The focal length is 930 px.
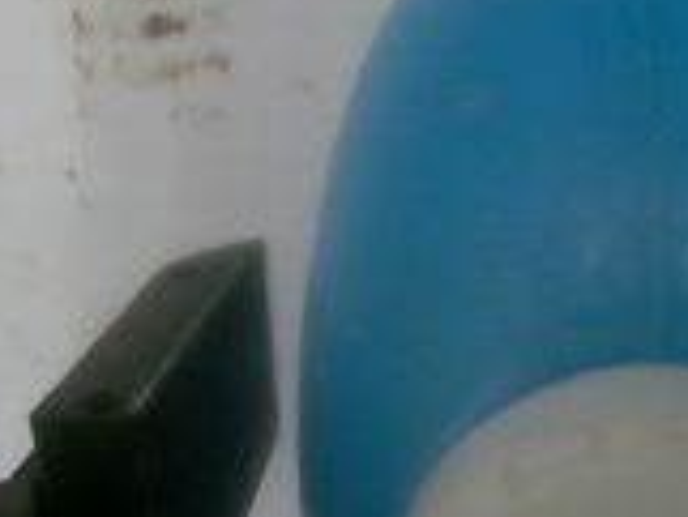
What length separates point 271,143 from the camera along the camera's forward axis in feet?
0.764

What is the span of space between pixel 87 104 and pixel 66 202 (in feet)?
0.085

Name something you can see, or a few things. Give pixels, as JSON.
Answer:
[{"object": "bottle", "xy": [643, 194]}]

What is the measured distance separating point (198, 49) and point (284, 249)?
0.174ft

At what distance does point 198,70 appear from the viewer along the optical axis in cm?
23.3

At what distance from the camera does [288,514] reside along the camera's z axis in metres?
0.252

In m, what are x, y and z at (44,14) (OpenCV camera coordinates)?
(-0.072, -0.059, 0.237)

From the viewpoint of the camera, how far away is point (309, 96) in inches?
9.01

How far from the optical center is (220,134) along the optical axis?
0.771 feet

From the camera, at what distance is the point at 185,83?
0.234 m

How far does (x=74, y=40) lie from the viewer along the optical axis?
23.7cm

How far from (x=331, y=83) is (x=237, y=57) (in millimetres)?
24

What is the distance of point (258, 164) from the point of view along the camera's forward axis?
0.235 meters

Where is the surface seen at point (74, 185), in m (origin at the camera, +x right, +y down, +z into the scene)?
(-0.067, -0.018, 0.245)
